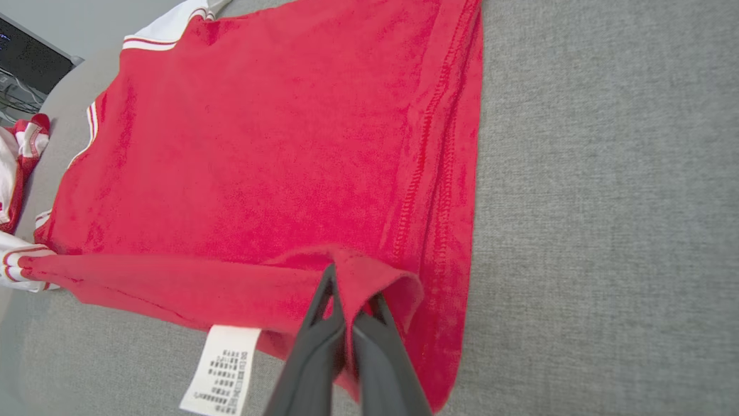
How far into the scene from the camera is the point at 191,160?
0.257 m

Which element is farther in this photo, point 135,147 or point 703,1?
point 135,147

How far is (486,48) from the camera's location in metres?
0.195

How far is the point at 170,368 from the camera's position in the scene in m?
0.214

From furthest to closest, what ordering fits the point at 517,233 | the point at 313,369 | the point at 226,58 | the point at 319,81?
the point at 226,58 > the point at 319,81 > the point at 517,233 > the point at 313,369

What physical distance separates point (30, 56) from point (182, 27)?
1.510 metres

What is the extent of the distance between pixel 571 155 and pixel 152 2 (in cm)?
88.6

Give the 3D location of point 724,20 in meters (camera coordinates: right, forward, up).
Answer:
(0.154, 0.156, 0.081)

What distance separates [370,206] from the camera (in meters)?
0.186

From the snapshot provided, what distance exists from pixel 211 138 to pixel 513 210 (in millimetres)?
209

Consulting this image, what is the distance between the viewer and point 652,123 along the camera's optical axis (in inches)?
5.95

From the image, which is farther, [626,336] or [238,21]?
[238,21]

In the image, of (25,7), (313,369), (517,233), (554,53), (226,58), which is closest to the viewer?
(313,369)

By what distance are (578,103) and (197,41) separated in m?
0.297

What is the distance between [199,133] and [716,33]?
0.300 m

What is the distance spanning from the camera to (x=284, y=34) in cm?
25.4

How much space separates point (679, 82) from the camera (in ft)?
0.502

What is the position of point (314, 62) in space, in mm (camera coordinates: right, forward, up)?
(-37, 235, 98)

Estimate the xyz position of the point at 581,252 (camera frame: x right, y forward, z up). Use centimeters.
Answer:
(8.4, 14.6, -1.8)

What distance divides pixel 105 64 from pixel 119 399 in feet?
1.445

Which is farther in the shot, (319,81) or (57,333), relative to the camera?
(57,333)

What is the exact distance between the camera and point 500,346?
14.6cm

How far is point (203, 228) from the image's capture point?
0.758 feet
